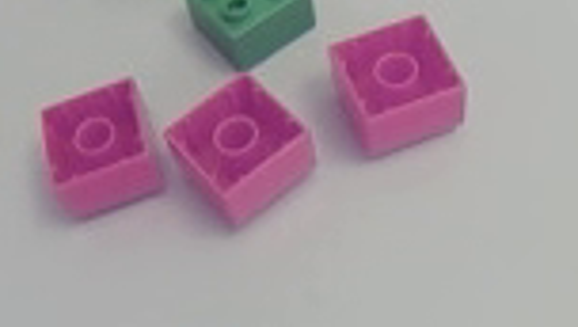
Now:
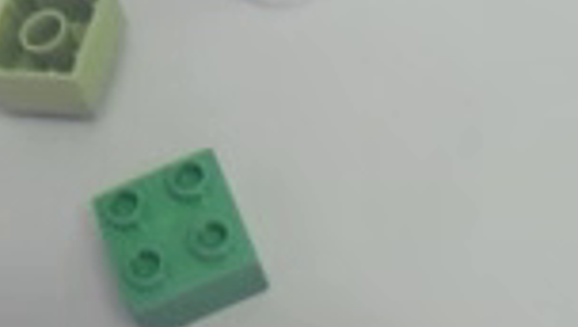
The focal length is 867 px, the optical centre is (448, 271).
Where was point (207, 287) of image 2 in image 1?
[281, 10]
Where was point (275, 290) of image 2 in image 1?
[321, 22]
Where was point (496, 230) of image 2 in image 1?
out of view
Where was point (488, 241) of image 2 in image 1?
out of view
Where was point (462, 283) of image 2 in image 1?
out of view
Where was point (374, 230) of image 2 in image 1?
out of view
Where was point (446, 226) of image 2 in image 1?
out of view
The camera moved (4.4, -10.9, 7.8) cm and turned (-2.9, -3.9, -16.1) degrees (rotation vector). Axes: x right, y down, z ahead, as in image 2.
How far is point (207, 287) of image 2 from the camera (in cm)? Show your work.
Match in image 1: (281, 10)
Lens distortion: too large to triangulate
Depth by eye ~ 18.5 cm
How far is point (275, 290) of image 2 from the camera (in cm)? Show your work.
Match in image 1: (321, 22)
Lens distortion: too large to triangulate
Depth by eye ~ 20.3 cm
